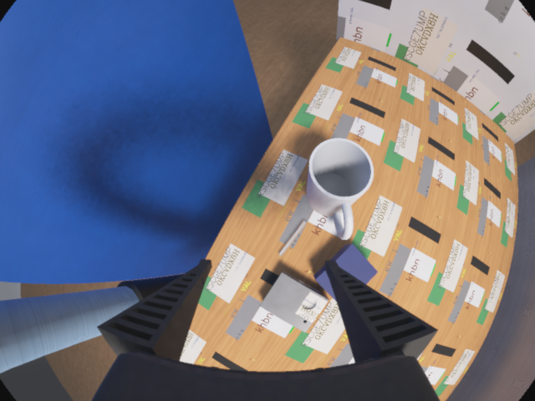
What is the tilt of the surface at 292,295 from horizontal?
0°
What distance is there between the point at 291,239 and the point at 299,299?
3.2 in
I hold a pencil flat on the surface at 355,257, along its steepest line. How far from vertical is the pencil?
90°
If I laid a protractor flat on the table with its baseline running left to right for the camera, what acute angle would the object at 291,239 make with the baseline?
52°
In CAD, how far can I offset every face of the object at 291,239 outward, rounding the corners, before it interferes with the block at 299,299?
0.8 in
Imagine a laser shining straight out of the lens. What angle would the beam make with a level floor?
73°
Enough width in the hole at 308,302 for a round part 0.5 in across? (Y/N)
Y
